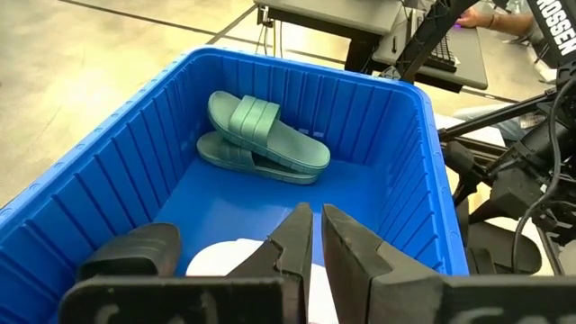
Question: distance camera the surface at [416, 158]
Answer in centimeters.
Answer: 43

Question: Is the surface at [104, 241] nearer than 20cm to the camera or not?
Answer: no

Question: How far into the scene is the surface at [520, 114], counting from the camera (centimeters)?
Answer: 62

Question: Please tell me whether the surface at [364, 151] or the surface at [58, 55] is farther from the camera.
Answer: surface at [58, 55]

